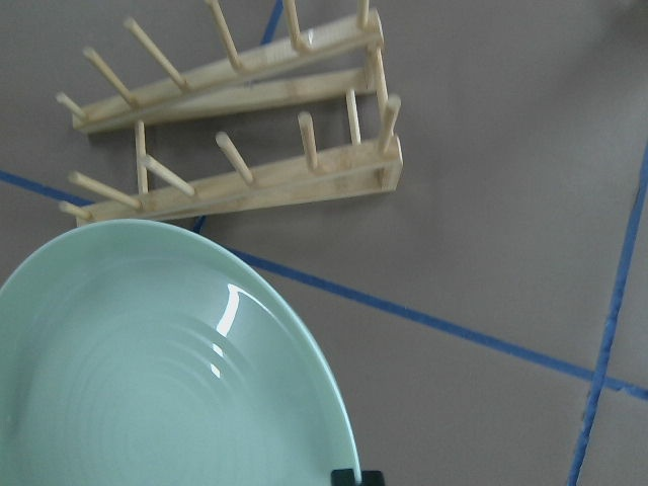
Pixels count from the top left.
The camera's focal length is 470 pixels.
<question>From the camera, how far is pixel x=383, y=17? Tell me briefly.</question>
<answer>That's 49.3 centimetres.</answer>
<question>How far off is pixel x=216, y=193 from pixel x=310, y=45? Tell me briefly.</question>
<answer>Approximately 15.0 centimetres.</answer>
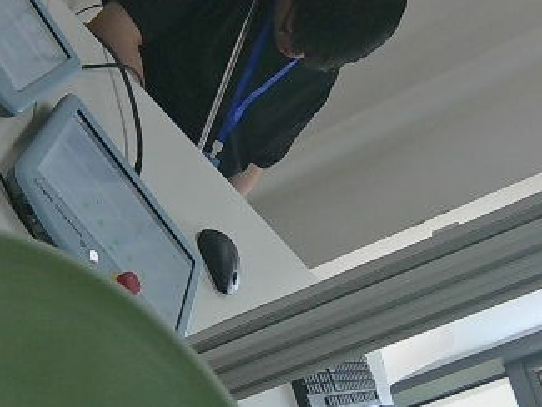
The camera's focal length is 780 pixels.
<question>From the camera, how far is pixel x=179, y=7? Tell me briefly.</question>
<answer>That's 143.9 centimetres.</answer>
<question>How far off is pixel x=179, y=7 from pixel x=114, y=307? Tell me briefly.</question>
<answer>Approximately 130.4 centimetres.</answer>
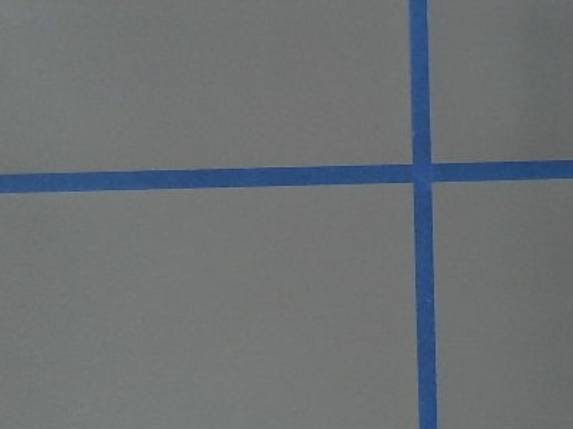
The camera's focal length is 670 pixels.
<question>From the camera, how far is pixel x=185, y=130? Tell me briefly.</question>
<answer>That's 36.1 centimetres.</answer>
<question>How far off is pixel x=229, y=309 from pixel x=439, y=335? Tell me briefly.</question>
<answer>Approximately 11.3 centimetres.</answer>
